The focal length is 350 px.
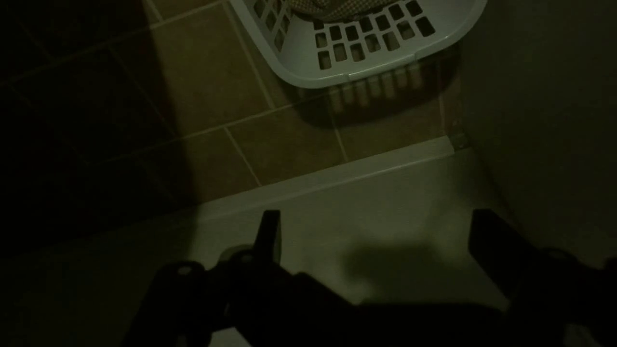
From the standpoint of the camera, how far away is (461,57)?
34.71 inches

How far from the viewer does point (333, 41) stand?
0.720m

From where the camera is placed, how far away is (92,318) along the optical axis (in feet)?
3.485

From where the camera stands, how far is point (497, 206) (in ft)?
2.861

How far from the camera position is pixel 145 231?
4.067 ft

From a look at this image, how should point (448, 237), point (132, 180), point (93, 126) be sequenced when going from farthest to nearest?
point (132, 180), point (93, 126), point (448, 237)

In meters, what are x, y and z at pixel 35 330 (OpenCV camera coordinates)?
(-0.859, 0.483, 1.104)

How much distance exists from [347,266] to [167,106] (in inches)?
25.53

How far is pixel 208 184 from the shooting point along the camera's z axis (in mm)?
1178

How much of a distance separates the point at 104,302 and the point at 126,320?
0.127 meters

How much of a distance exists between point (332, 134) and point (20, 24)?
2.618 ft

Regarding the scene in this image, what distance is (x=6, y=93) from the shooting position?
3.053 feet

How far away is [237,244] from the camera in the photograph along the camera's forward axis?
106.9cm

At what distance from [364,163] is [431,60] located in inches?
13.98

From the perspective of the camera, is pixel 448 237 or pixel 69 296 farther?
pixel 69 296

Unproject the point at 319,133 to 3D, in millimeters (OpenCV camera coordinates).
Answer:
(26, -125, 1043)

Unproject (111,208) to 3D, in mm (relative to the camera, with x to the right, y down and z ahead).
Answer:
(-699, 116, 1241)

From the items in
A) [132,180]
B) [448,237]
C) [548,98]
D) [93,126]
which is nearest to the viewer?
[548,98]

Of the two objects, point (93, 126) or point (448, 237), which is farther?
point (93, 126)

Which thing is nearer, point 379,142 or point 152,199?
point 379,142

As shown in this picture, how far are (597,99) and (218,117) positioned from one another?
0.842m

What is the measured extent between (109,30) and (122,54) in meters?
0.059

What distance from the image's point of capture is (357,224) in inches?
38.26
